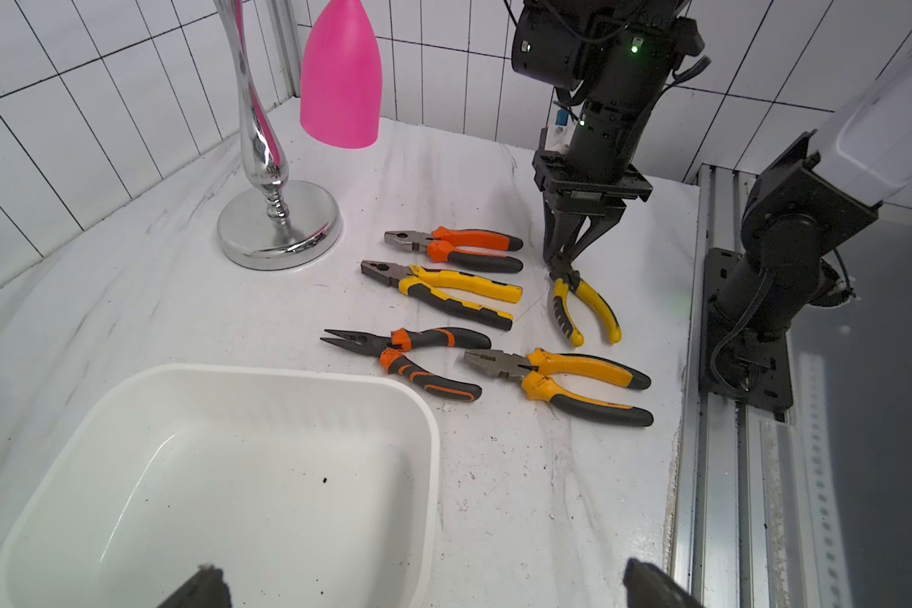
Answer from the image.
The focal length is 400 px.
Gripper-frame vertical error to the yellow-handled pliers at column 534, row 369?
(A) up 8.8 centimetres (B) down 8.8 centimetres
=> B
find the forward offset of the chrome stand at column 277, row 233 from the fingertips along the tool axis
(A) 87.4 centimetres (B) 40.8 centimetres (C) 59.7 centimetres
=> B
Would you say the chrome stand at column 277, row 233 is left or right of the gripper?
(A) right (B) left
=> B
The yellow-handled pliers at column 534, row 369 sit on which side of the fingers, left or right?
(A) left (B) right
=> B
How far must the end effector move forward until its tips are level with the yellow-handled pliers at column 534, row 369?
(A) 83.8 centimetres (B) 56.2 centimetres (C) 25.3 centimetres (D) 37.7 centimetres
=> C
